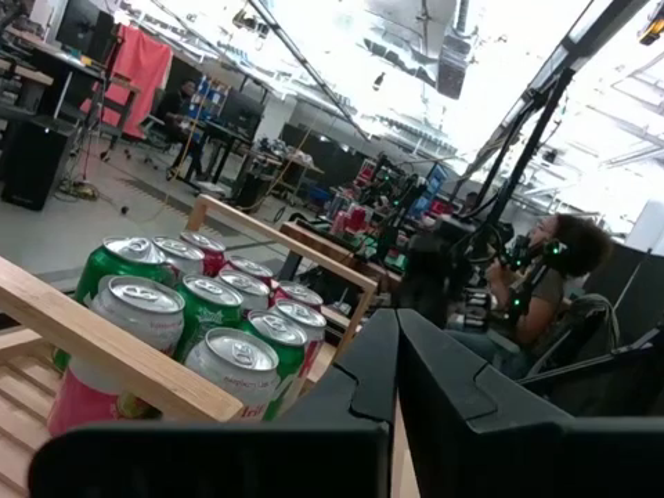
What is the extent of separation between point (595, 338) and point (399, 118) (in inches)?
161.35

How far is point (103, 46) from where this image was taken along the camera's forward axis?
433.8 cm

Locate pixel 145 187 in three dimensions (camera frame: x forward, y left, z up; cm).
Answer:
(511.8, 206.9, 68.6)

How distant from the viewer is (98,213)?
369.3 centimetres

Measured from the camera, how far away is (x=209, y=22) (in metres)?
5.651

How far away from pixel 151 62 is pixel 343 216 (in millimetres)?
4682

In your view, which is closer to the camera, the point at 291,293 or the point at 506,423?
the point at 506,423

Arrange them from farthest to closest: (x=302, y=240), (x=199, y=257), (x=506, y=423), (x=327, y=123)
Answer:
1. (x=327, y=123)
2. (x=302, y=240)
3. (x=199, y=257)
4. (x=506, y=423)

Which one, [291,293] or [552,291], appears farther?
[552,291]

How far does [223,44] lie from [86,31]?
6.094 ft

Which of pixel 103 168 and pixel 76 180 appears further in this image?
pixel 103 168

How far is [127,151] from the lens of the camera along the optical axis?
5.951m

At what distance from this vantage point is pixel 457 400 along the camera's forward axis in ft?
0.204

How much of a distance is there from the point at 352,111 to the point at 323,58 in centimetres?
72.6

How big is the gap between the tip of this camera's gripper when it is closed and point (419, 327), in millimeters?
18

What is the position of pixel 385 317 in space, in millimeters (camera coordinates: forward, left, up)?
(98, -12, -15)

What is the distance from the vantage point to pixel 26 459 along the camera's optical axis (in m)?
0.309

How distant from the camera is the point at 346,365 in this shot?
74mm

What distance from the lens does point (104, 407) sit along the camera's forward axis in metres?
0.311

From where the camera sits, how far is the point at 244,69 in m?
5.698

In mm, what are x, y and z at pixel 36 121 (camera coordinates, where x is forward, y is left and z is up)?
(3166, 2018, 876)

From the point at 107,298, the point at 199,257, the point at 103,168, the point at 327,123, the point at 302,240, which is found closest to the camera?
the point at 107,298

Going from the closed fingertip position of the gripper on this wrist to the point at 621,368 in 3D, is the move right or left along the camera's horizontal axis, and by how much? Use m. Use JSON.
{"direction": "right", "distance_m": 0.453}

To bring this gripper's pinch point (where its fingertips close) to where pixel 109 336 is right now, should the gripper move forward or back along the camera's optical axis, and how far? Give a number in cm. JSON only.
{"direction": "forward", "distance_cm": 8.4}

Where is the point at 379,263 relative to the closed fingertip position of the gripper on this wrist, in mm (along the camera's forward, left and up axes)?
(1824, -193, -43)

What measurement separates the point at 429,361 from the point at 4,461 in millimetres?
339

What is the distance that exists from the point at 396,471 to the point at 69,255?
283.6 centimetres
